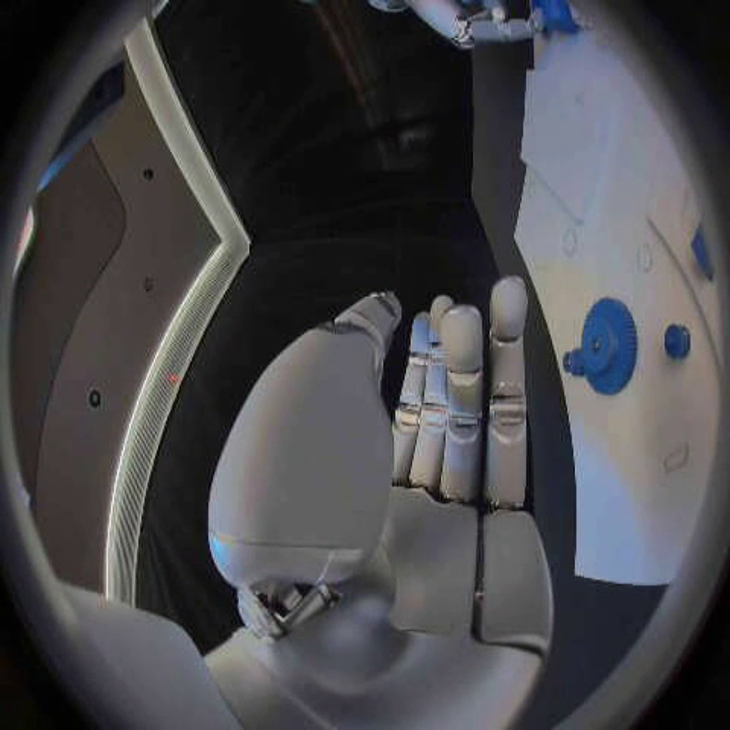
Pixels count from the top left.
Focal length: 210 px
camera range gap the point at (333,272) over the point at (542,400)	0.785 metres
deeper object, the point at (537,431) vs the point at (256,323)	The point at (256,323)
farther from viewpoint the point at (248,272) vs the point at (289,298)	The point at (248,272)
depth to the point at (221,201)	1.145 metres
